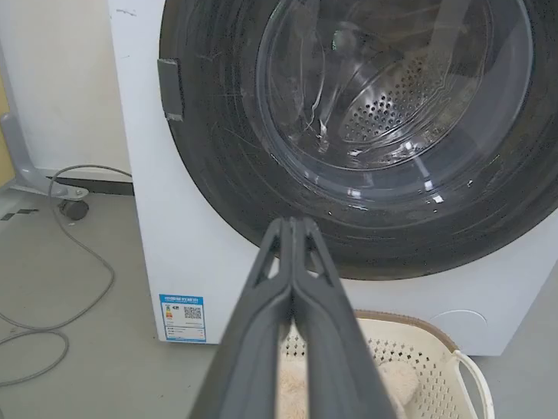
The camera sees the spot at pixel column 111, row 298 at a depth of 793 millimeters.
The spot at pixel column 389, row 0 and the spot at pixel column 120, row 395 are 683 millimeters apart.
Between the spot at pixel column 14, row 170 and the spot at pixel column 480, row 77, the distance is 1123 millimeters.
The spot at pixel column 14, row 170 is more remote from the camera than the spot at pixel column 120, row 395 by 417 millimeters.
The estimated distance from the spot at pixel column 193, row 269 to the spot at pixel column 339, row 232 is 230 millimeters.
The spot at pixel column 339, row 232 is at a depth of 493 millimeters.
